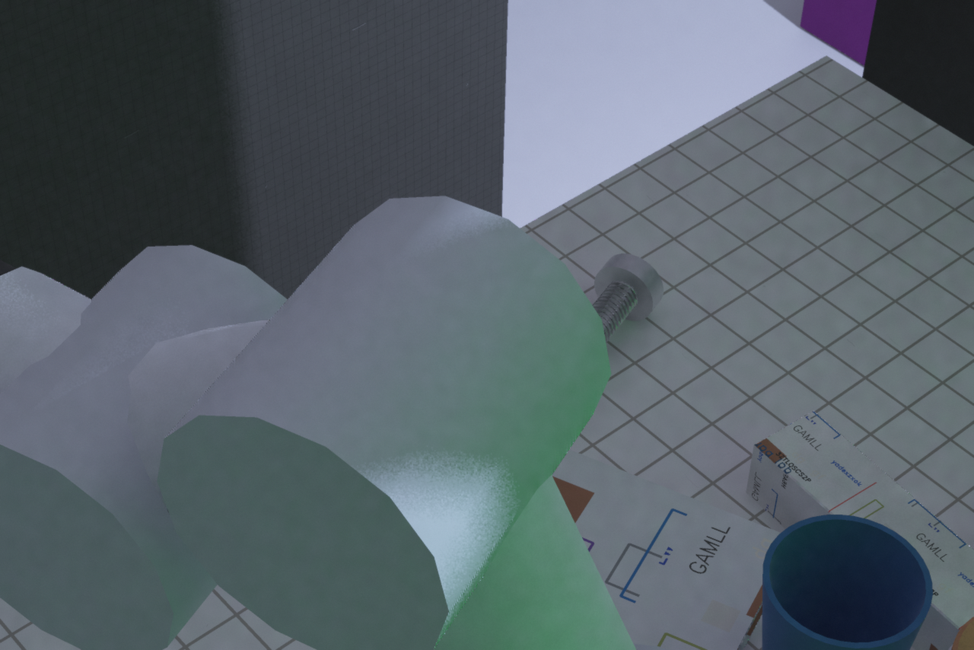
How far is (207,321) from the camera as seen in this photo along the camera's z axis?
674mm

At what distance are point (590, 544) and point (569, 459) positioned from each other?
0.058m

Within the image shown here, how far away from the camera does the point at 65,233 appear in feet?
4.582

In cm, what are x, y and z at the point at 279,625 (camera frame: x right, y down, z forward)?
(-6.6, 9.5, 61.6)

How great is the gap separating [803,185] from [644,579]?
13.63 inches

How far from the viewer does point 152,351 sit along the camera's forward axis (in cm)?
65.9

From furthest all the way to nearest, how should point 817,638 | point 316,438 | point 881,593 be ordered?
1. point 881,593
2. point 817,638
3. point 316,438

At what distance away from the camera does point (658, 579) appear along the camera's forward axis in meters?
0.963

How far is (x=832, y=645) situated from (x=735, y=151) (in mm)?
471

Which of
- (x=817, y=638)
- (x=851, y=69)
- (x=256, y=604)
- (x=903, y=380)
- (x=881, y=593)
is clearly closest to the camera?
(x=256, y=604)

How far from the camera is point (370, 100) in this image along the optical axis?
154.2cm

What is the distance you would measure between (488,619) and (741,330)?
1.752 feet

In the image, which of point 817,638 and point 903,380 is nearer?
point 817,638

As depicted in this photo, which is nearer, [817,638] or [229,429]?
[229,429]

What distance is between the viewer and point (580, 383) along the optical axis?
24.22 inches

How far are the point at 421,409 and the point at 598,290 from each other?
1.844ft

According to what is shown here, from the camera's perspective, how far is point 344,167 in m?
1.566

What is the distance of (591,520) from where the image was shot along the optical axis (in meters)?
0.989

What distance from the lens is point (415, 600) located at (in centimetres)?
56.8

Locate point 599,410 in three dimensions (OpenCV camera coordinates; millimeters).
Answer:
(62, 47, 1067)

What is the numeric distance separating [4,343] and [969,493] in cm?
55.9

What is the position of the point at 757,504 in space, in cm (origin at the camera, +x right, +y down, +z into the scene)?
(14.2, 9.4, 102.0)
